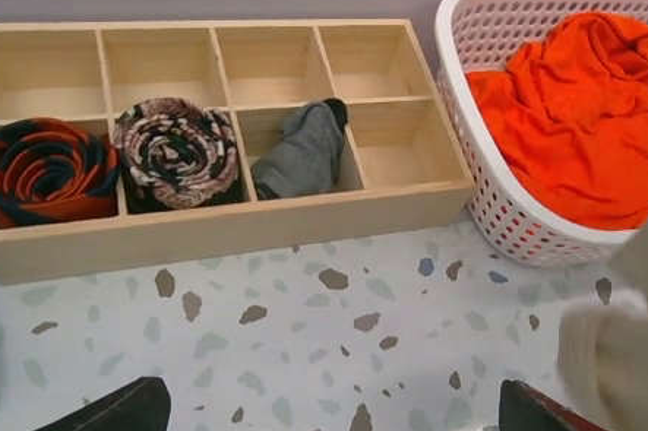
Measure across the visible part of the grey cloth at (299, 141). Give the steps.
Actual size ≈ 6.1 cm
Edge pixels: (299, 108), (299, 196)
Size in pixels = 196 − 108 = 88 px
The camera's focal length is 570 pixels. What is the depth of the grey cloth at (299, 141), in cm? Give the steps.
Depth = focal length × actual size / size in pixels = 570 × 6.1 / 88 = 39.5 cm
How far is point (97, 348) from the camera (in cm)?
34.4
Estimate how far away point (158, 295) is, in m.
0.366
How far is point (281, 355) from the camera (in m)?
0.369
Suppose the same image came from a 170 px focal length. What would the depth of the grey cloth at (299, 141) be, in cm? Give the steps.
Depth = focal length × actual size / size in pixels = 170 × 6.1 / 88 = 11.8 cm
